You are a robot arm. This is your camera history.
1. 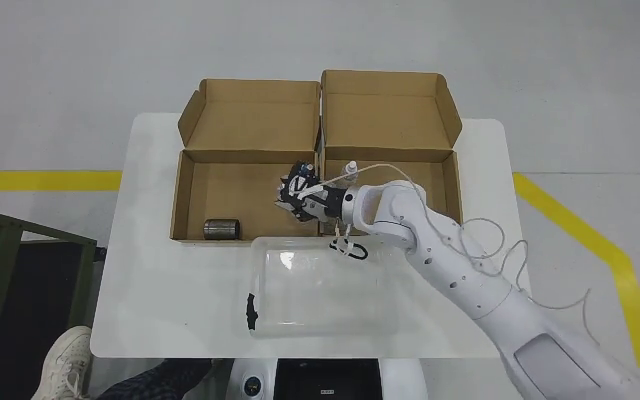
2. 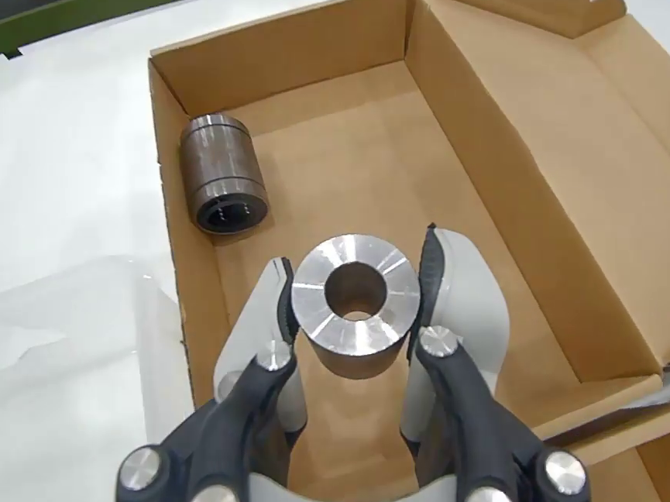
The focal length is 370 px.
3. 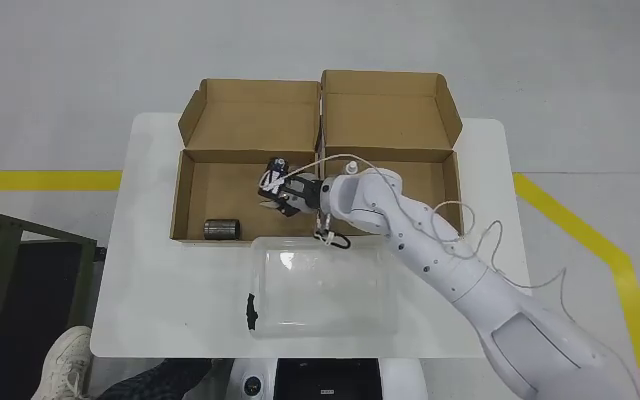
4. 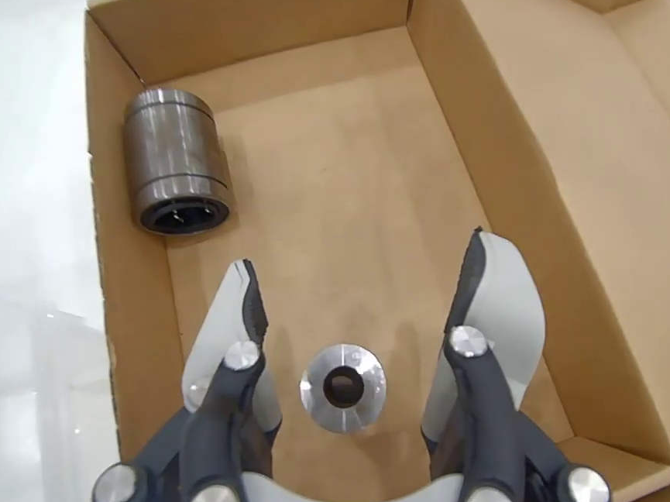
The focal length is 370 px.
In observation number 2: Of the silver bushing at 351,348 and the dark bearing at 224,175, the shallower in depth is the silver bushing.
